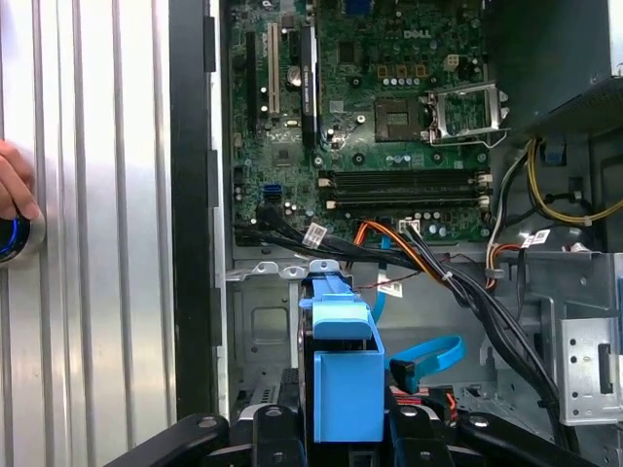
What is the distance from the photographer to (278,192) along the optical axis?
35.8 centimetres

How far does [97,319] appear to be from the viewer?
1.241 ft

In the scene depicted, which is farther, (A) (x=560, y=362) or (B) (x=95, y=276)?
(B) (x=95, y=276)

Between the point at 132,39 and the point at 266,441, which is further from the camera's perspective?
the point at 132,39

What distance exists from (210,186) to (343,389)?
0.139m

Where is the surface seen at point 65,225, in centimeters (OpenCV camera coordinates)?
(-24.2, -1.3, 38.1)

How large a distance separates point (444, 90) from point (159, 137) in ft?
0.920

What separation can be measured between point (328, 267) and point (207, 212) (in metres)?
0.073

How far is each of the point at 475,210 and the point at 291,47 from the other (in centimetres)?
23.3

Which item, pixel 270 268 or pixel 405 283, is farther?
pixel 405 283

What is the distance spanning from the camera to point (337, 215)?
362 mm

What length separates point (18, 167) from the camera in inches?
14.25

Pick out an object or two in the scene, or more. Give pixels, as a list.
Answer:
- blue-ringed button (10,238)

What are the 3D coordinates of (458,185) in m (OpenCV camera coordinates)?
(0.139, -0.049, 0.360)

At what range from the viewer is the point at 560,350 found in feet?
0.727

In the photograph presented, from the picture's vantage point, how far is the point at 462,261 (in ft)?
1.221

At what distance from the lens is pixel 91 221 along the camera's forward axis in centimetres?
38.1

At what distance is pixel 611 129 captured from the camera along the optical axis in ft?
1.152
